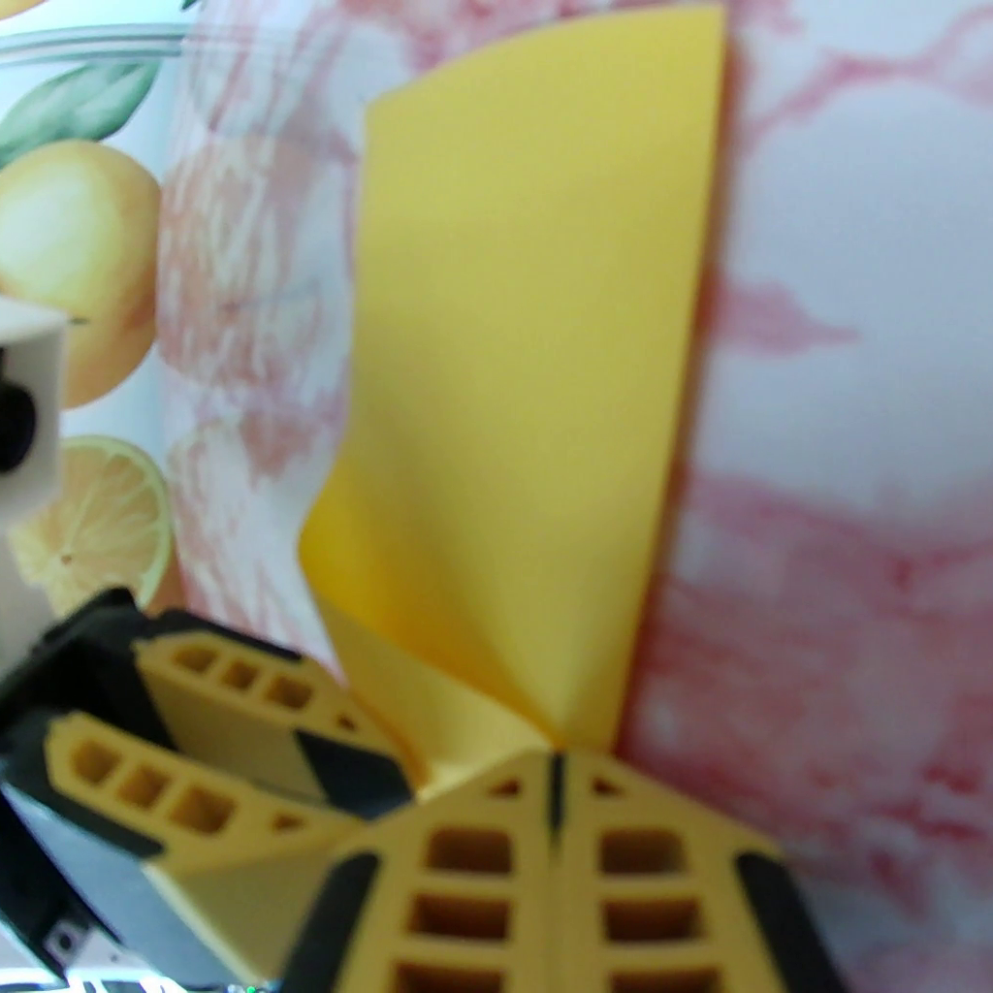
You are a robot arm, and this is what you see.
(1) In the direction the gripper is pointing, how far off is the yellow paper at (533, 215)?
Solution: 3.4 cm
(2) Alignment to the yellow paper at (533, 215), two components please: lateral and vertical.
Solution: 0.7 cm left / 7.7 cm up
